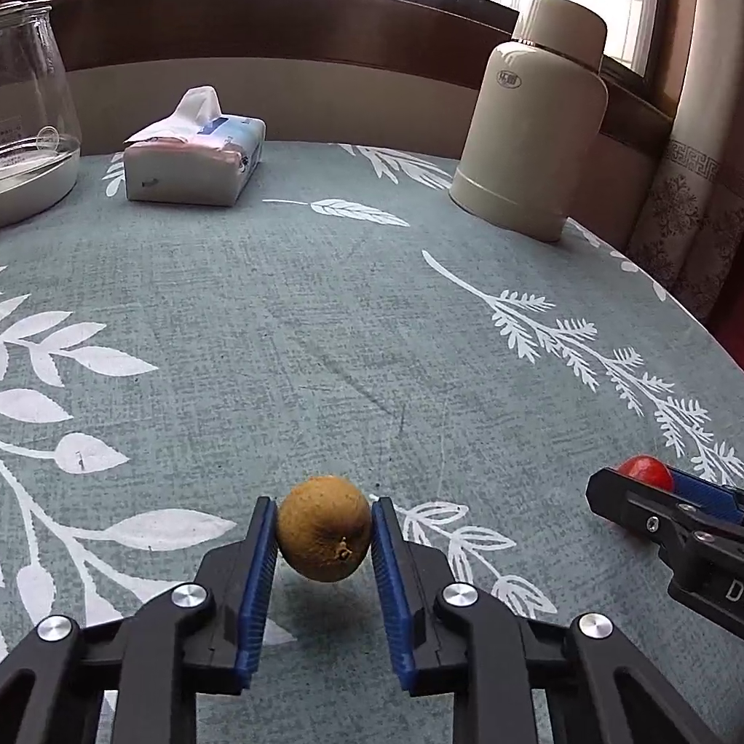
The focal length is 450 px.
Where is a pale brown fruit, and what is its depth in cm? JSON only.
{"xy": [323, 519], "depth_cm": 10.8}
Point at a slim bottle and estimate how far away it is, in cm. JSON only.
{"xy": [541, 102], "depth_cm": 28.7}
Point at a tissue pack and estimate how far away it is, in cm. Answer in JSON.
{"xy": [198, 157], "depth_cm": 28.2}
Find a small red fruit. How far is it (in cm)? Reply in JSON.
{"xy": [643, 469], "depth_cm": 14.8}
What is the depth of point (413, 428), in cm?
17.9
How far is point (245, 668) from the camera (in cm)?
6.4
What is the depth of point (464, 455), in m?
0.173
